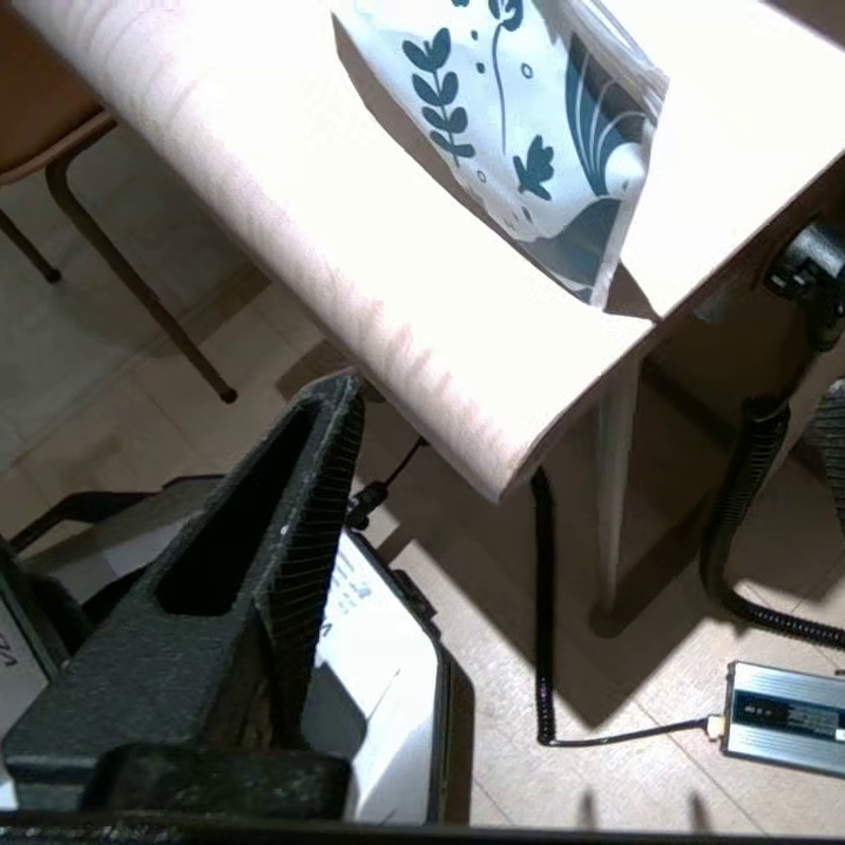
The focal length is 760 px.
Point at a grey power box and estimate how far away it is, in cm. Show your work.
Position in the image: (808, 722)
Edges: (808, 771), (827, 676)
Apparent span = √((827 - 808)² + (771 - 676)²) = 97 px
True span ≈ 11.3 cm
Depth = focal length × true span / apparent span = 760 × 11.3 / 97 = 88.5 cm
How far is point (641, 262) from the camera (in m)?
0.265
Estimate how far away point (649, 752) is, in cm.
91.2
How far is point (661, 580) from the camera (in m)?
0.986
